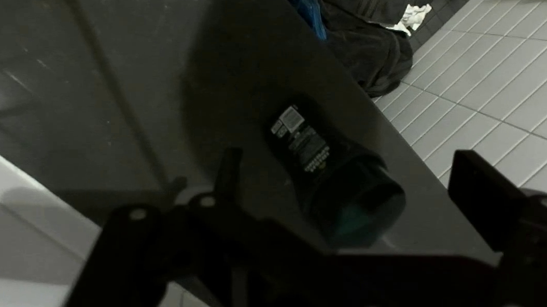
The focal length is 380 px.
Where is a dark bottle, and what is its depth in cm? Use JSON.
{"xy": [351, 199], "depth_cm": 16.0}
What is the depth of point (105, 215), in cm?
28.3
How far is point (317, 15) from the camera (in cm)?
86.1
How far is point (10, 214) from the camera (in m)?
0.23
